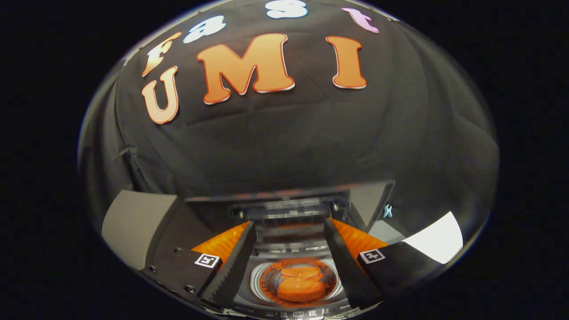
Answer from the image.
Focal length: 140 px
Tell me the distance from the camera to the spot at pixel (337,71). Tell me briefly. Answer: The spot at pixel (337,71) sits 44.8 cm from the camera.
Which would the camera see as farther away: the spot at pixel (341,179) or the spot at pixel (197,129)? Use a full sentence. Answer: Of the spot at pixel (341,179) and the spot at pixel (197,129), the one with the larger depth is the spot at pixel (341,179).
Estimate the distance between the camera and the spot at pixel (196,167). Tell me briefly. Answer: The depth of the spot at pixel (196,167) is 67.1 cm.
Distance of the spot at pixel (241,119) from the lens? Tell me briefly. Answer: The spot at pixel (241,119) sits 55.3 cm from the camera.
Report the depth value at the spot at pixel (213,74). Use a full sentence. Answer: The spot at pixel (213,74) is at a depth of 41.3 cm.
